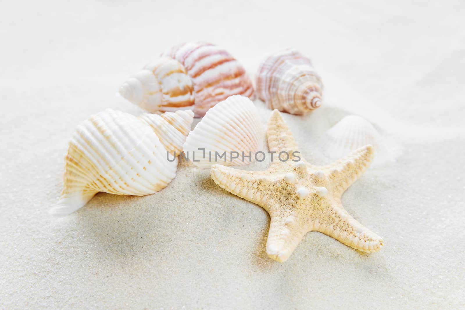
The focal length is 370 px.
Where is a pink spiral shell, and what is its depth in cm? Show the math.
Location: (289, 82)
Opposite edges: (262, 61), (318, 106)
Apparent size = √((318 - 262)² + (106 - 61)²) = 72 px
True size ≈ 3.5 cm
Depth = focal length × true size / apparent size = 370 × 3.5 / 72 = 18.0 cm
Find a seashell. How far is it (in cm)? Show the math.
Location: (121, 156)
Opposite edges: (50, 211), (192, 120)
Apparent size = √((192 - 50)² + (211 - 120)²) = 169 px
True size ≈ 6.2 cm
Depth = focal length × true size / apparent size = 370 × 6.2 / 169 = 13.6 cm
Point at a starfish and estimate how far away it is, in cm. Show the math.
Location: (301, 194)
Opposite edges: (213, 165), (382, 239)
Apparent size = √((382 - 213)² + (239 - 165)²) = 184 px
True size ≈ 6.6 cm
Depth = focal length × true size / apparent size = 370 × 6.6 / 184 = 13.3 cm
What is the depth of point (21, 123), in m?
0.18
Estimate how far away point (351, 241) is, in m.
0.13
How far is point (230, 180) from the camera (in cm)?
13.3
